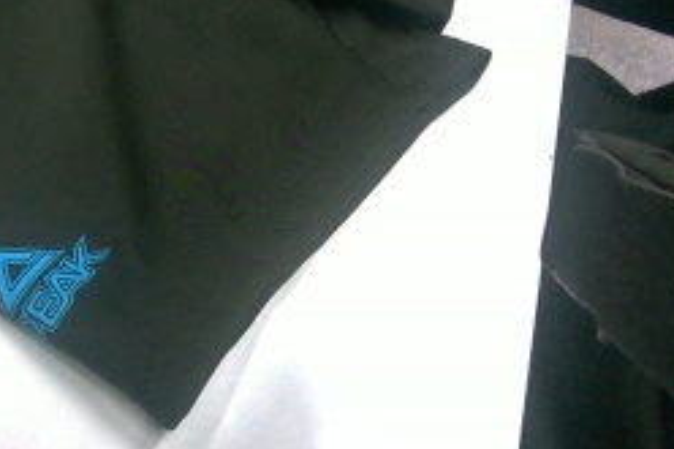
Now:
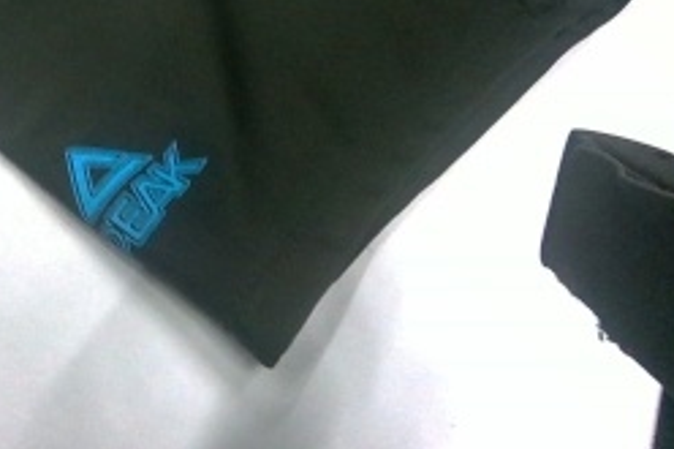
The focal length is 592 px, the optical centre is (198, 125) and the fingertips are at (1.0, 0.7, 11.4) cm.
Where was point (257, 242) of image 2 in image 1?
[157, 317]
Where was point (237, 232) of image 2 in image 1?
[138, 310]
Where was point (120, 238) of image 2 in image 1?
[36, 326]
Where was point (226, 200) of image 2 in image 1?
[128, 282]
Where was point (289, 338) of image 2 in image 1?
[190, 402]
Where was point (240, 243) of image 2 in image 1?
[141, 320]
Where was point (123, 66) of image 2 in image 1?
[37, 172]
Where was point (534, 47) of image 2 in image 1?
[401, 123]
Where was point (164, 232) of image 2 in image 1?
[73, 317]
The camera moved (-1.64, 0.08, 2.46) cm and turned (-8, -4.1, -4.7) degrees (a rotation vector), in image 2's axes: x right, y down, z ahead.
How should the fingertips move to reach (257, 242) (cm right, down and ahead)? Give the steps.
Match in image 1: (157, 317)
Lens distortion: small
Corrected for the turn = (157, 317) rotated by (8, 4.1, 4.7) degrees = (188, 227)
Shift in x = 188 - 257 = -69 px
Pixels from centre = 188 - 198 = -10 px
Depth = (focal length × move right - pixels from centre × move ahead) / shift = (592 × (-1.64) - (-10) × 2.46) / (-69) = (-970.88 - (-24.6)) / (-69) = -946.28 / (-69) = 13.7 cm
Right of the camera = (x - centre x) × depth / focal length = (257 - 198) × 13.7 / 592 = 1.4 cm
Down from the camera = (y - centre y) × depth / focal length = (242 - 125) × 13.7 / 592 = 2.7 cm
Offset = (right, down, depth) - fingertips = (1.4, 2.7, 13.7) - (1.0, 0.7, 11.4) = (0.4, 2.0, 2.3) cm
Between the fingers? no
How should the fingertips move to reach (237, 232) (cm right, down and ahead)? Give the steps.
Match in image 1: (138, 310)
Lens distortion: small
Corrected for the turn = (138, 310) rotated by (8, 4.1, 4.7) degrees = (171, 218)
Shift in x = 171 - 237 = -66 px
Pixels from centre = 171 - 198 = -27 px
Depth = (focal length × move right - pixels from centre × move ahead) / shift = (592 × (-1.64) - (-27) × 2.46) / (-66) = (-970.88 - (-66.42)) / (-66) = -904.46 / (-66) = 13.7 cm
Right of the camera = (x - centre x) × depth / focal length = (237 - 198) × 13.7 / 592 = 0.9 cm
Down from the camera = (y - centre y) × depth / focal length = (232 - 125) × 13.7 / 592 = 2.5 cm
Offset = (right, down, depth) - fingertips = (0.9, 2.5, 13.7) - (1.0, 0.7, 11.4) = (-0.1, 1.8, 2.3) cm
Between the fingers? no
